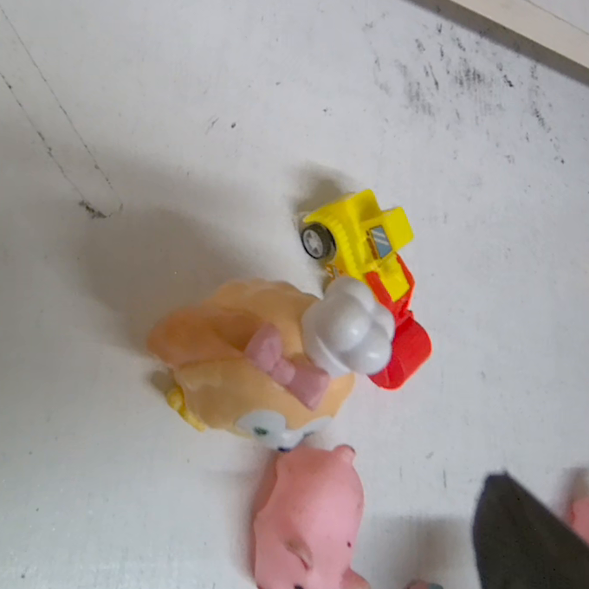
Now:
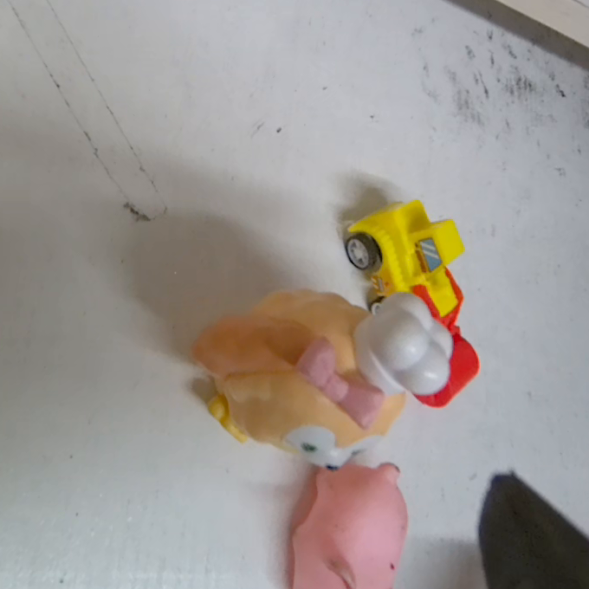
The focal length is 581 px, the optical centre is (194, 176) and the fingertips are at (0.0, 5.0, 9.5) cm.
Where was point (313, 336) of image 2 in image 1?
[261, 322]
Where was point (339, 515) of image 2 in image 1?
[297, 498]
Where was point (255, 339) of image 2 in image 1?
[205, 328]
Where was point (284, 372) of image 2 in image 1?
[233, 358]
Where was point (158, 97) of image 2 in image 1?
[111, 95]
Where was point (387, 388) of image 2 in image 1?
[333, 370]
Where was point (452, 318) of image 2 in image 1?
[404, 302]
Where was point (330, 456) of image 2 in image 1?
[282, 438]
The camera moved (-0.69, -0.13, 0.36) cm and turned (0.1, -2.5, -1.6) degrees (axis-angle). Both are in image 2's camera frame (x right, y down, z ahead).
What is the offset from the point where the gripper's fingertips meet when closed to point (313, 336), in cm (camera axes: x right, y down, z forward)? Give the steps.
Same point in image 1: (261, 322)
Lens distortion: small
Corrected for the turn = (261, 322) rotated by (-0.1, 2.5, 1.6) degrees = (283, 326)
Shift in x = 283 - 313 = -30 px
Pixels from centre = 283 - 194 = 89 px
Depth = (focal length × move right - pixels from centre × move ahead) / shift = (581 × (-0.69) - 89 × 0.36) / (-30) = (-400.89 - 32.04) / (-30) = -432.93 / (-30) = 14.4 cm
Right of the camera ≈ 3.0 cm
Down from the camera ≈ 3.7 cm
From the fingertips = (right, down, depth) - fingertips = (3.0, 3.7, 14.4) - (0.0, 5.0, 9.5) = (3.0, -1.3, 4.9) cm
Between the fingers? no
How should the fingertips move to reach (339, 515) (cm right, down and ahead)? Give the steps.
Same point in image 1: (297, 498)
Lens distortion: small
Corrected for the turn = (297, 498) rotated by (-0.1, 2.5, 1.6) degrees = (314, 505)
Shift in x = 314 - 339 = -25 px
Pixels from centre = 314 - 194 = 120 px
Depth = (focal length × move right - pixels from centre × move ahead) / shift = (581 × (-0.69) - 120 × 0.36) / (-25) = (-400.89 - 43.2) / (-25) = -444.09 / (-25) = 17.8 cm
Right of the camera ≈ 4.5 cm
Down from the camera ≈ 9.7 cm
From the fingertips = (right, down, depth) - fingertips = (4.5, 9.7, 17.8) - (0.0, 5.0, 9.5) = (4.5, 4.7, 8.3) cm
Between the fingers? no
